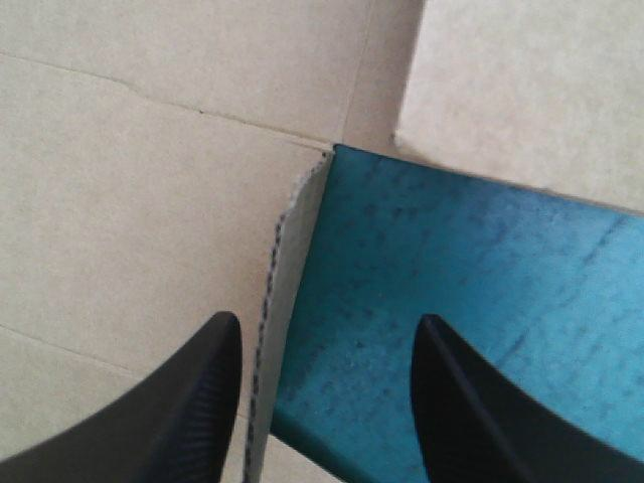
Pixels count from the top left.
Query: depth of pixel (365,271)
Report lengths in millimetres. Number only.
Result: 167
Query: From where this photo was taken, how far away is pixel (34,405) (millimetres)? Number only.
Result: 198
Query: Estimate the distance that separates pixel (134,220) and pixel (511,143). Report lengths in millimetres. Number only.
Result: 136
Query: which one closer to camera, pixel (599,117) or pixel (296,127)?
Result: pixel (599,117)
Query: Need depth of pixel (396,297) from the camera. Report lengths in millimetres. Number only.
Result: 166
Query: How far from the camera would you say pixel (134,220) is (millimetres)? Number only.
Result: 182
